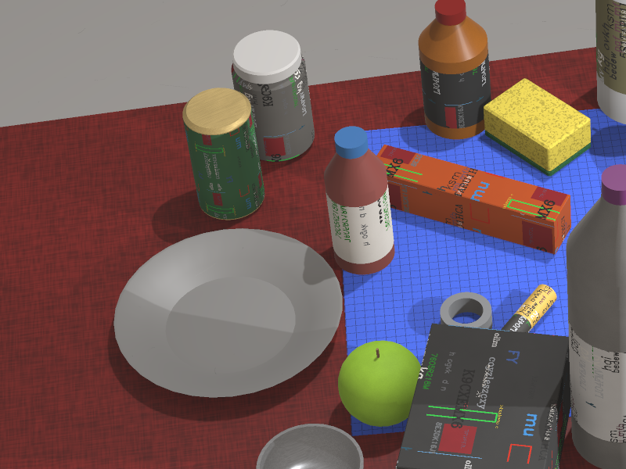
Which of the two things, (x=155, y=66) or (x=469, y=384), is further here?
(x=155, y=66)

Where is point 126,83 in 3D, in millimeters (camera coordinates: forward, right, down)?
(3801, -310, -252)

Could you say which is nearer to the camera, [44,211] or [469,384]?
[469,384]

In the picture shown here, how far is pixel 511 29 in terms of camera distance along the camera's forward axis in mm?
3801

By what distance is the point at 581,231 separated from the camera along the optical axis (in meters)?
1.826

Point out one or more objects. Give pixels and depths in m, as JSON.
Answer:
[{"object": "can", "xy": [224, 153], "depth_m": 2.175}, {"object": "plate", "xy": [228, 313], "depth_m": 2.150}]

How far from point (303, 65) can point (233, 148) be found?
0.126 metres

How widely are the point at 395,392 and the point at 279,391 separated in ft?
0.447

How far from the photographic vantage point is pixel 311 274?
2.158m

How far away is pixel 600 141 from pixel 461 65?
0.165m

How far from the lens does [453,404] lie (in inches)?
76.22

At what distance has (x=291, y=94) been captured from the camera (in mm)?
2234

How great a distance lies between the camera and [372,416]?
6.564 feet

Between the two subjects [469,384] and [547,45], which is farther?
[547,45]

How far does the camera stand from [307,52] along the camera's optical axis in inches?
150.00

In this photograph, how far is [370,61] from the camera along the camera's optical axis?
3.779 metres

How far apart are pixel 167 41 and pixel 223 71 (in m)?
0.131

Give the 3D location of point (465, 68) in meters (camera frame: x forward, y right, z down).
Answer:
(2.227, 0.149, -0.162)
